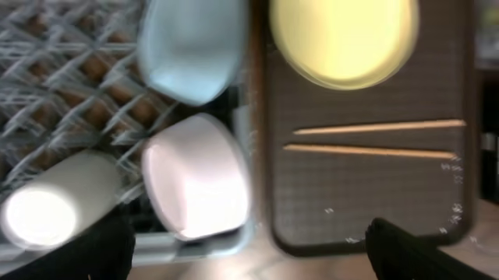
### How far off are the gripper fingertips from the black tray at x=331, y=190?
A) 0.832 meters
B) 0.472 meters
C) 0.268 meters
C

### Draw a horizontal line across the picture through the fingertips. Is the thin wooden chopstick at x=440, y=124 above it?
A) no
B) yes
B

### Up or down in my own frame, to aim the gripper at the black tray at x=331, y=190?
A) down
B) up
A

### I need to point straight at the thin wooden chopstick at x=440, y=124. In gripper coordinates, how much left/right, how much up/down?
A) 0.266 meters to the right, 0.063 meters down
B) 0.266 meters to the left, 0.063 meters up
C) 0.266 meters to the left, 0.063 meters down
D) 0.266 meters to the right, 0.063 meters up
A

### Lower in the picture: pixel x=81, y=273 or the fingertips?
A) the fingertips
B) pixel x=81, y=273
B

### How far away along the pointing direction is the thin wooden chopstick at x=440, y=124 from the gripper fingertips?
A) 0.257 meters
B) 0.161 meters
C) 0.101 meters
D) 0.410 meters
A

